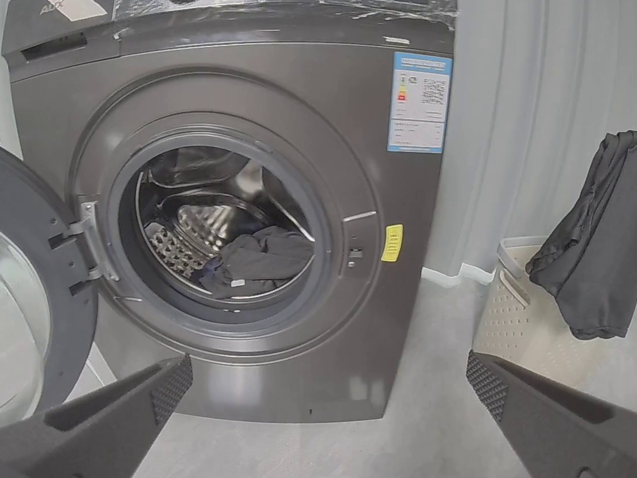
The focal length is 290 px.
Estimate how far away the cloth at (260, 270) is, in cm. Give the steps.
Real span ≈ 11.3 cm
Edge pixels: (239, 236), (272, 289)
Apparent span = √((272 - 239)² + (289 - 236)²) = 62 px
Distance = focal length × real span / apparent span = 290 × 11.3 / 62 = 52.9 cm
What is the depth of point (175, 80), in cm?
29.3
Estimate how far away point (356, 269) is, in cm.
39.6
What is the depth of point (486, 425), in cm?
53.4
